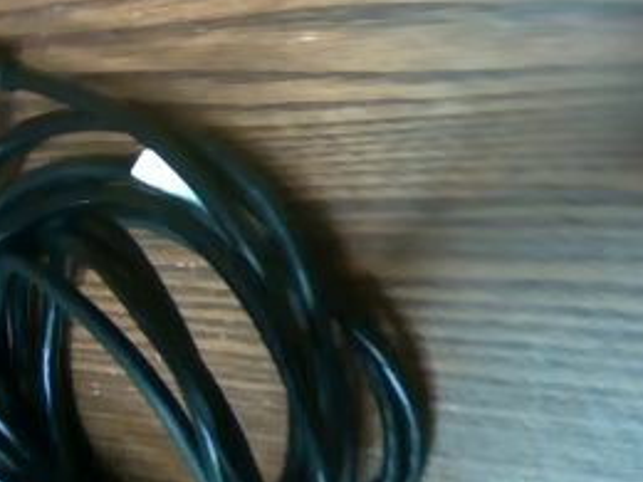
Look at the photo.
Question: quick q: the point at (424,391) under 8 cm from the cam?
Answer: No

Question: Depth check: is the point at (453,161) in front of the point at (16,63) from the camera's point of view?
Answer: Yes

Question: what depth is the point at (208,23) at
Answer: Approx. 15.4 cm

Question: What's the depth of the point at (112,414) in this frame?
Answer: Approx. 20.2 cm

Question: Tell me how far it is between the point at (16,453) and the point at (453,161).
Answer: Approx. 12.5 cm

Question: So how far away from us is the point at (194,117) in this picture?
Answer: Approx. 16.3 cm

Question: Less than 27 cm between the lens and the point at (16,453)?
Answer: Yes

